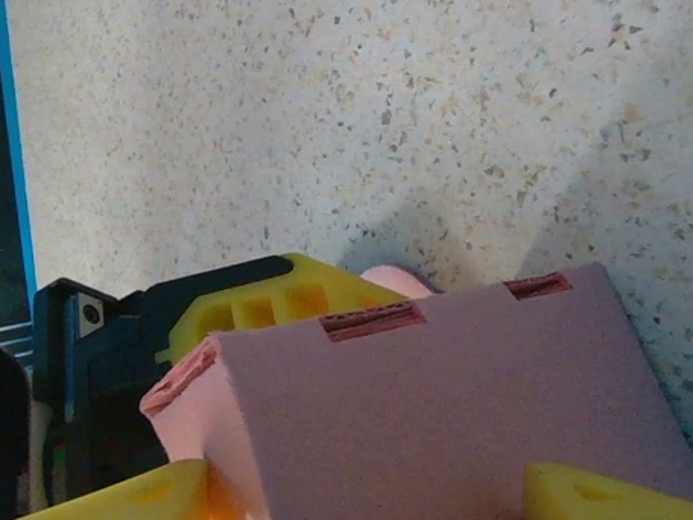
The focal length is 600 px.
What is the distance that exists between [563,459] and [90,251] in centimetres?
40.3

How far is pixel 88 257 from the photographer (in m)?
0.442

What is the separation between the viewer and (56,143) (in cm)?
45.7

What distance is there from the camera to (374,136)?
0.193m

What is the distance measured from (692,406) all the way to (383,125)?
116 mm

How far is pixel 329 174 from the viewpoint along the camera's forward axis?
0.214 meters

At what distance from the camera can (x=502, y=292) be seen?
11.8cm

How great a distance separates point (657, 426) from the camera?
0.411ft

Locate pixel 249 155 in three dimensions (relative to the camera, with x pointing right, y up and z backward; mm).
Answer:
(-40, 44, -252)

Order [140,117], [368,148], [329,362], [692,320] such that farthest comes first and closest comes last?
[140,117]
[368,148]
[692,320]
[329,362]

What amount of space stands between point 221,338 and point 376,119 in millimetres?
124

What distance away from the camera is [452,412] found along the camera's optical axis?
0.319ft

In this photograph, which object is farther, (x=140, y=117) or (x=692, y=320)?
(x=140, y=117)

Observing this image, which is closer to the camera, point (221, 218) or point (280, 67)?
point (280, 67)

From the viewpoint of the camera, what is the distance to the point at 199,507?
81mm

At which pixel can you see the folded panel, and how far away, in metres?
(453, 449), 0.094 metres

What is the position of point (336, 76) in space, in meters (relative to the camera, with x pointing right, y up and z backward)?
(-0.003, 0.062, -0.203)

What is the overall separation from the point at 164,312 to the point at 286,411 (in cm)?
7.6
